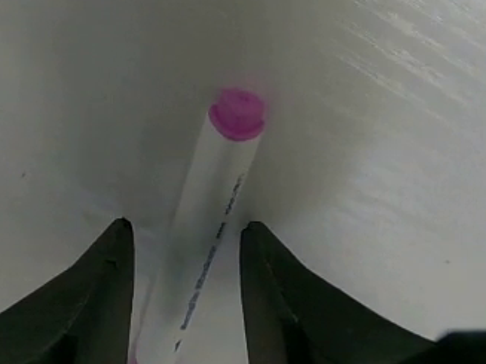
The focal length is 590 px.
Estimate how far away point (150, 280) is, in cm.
16.1
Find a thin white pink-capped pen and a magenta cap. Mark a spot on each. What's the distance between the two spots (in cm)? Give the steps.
Thin white pink-capped pen: at (228, 141), depth ≈ 12.9 cm
Magenta cap: at (238, 115), depth ≈ 12.7 cm
Offset across the image ≈ 0.6 cm
Depth offset = 12.9 − 12.7 = 0.2 cm
Total distance = √(offset across the image² + depth offset²) = √(0.6² + 0.2²) = 0.6 cm
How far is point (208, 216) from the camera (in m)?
0.141
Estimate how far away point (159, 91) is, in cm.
13.1
